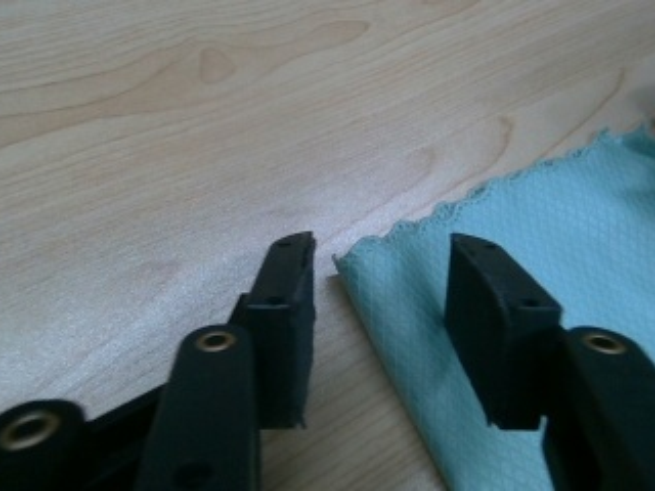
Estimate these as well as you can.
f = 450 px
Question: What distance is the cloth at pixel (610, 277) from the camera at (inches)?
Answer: 5.0 in.

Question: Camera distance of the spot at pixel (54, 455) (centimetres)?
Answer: 5.1 cm or so.

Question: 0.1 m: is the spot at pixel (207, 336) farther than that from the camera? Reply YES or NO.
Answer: NO

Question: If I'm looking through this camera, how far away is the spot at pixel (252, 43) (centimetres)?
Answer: I'd estimate 14.9 cm.

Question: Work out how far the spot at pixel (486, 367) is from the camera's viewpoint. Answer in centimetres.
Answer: The camera is 7.6 cm from the spot at pixel (486, 367).

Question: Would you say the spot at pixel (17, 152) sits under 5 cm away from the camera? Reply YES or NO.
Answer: NO

